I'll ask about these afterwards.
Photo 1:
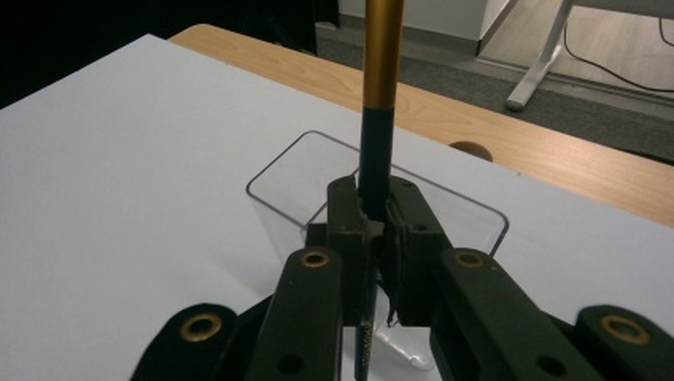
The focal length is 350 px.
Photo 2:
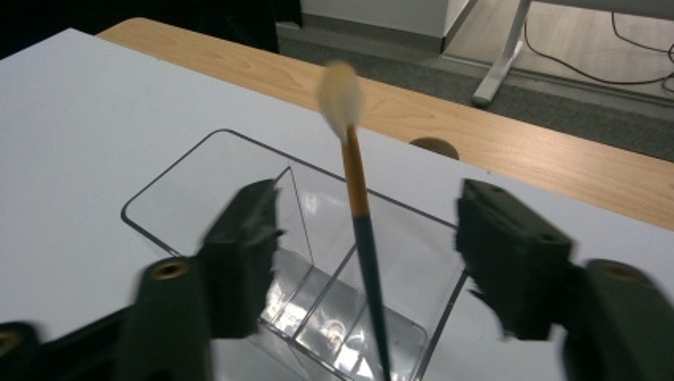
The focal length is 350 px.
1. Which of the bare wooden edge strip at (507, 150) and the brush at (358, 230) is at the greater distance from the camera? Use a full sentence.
Of the bare wooden edge strip at (507, 150) and the brush at (358, 230), the one sitting further away is the bare wooden edge strip.
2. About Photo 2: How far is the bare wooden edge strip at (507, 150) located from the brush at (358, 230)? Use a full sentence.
Going straight from the bare wooden edge strip at (507, 150) to the brush at (358, 230) covers 23.2 centimeters.
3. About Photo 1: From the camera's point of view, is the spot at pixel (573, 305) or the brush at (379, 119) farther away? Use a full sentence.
Depth comparison of the brush at (379, 119) and the spot at pixel (573, 305): the farther is the spot at pixel (573, 305).
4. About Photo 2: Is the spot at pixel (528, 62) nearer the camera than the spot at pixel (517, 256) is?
No.
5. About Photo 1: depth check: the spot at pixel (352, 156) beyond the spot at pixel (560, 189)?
No.
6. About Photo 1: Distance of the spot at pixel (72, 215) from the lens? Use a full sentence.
Along the camera's viewing axis, the spot at pixel (72, 215) is 33.0 centimeters out.
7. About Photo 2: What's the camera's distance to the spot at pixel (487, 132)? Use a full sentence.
Relative to the camera, the spot at pixel (487, 132) sits at a depth of 32.6 centimeters.
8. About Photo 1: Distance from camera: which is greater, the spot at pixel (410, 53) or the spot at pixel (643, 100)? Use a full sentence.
In terms of distance to the camera, between the spot at pixel (410, 53) and the spot at pixel (643, 100) the larger belongs to the spot at pixel (410, 53).
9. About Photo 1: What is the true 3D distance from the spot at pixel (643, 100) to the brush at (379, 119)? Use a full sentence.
The real-world distance between the spot at pixel (643, 100) and the brush at (379, 119) is approximately 167.0 centimeters.
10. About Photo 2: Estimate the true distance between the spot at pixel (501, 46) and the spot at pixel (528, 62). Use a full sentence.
distance from the spot at pixel (501, 46) to the spot at pixel (528, 62) is roughly 14.5 centimeters
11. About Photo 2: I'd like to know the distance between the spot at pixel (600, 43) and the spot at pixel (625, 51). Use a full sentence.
distance from the spot at pixel (600, 43) to the spot at pixel (625, 51) is roughly 10.1 centimeters
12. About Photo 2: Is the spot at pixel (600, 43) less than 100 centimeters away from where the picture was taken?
No.
